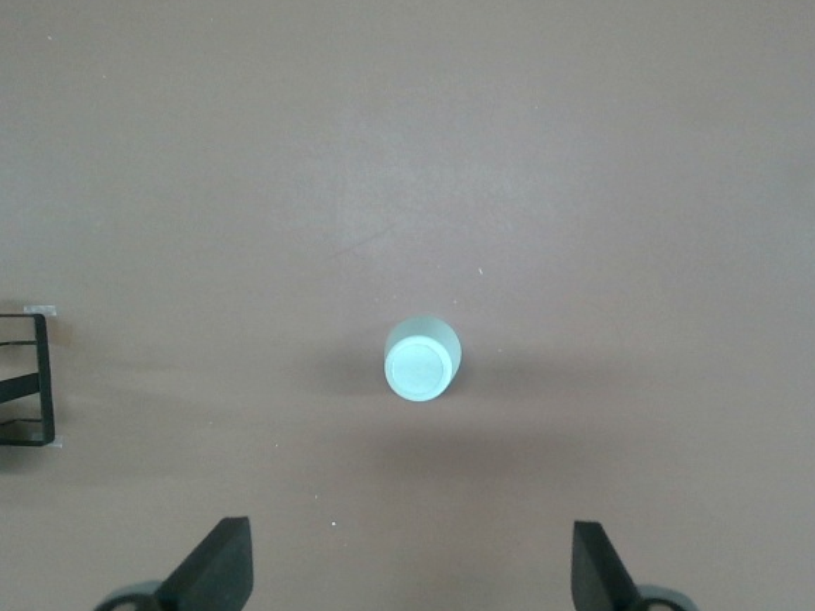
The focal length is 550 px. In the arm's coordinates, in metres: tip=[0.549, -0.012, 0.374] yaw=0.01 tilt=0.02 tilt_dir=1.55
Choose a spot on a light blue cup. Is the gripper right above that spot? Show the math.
Light blue cup: at (424, 351)
Spot straight below the gripper: (437, 372)
Error right in the image ≈ -0.011 m
Error up in the image ≈ 0.019 m
Image right, in the arm's axes = (cos(yaw), sin(yaw)) = (cos(0.01), sin(0.01)) = (1.000, 0.010)
Image up, in the arm's axes = (-sin(yaw), cos(yaw)) = (-0.010, 1.000)
Move = error right × image right + error up × image up = -0.011 × (1.000, 0.010) + 0.019 × (-0.010, 1.000) = (-0.011, 0.019) m
Goal = tip + move = (0.549, -0.012) + (-0.011, 0.019) = (0.538, 0.007) m
Length of the move = √((-0.011)² + 0.019²) = 0.022 m
Lined up (within 0.02 m)? 0.022 ≥ 0.02, so no
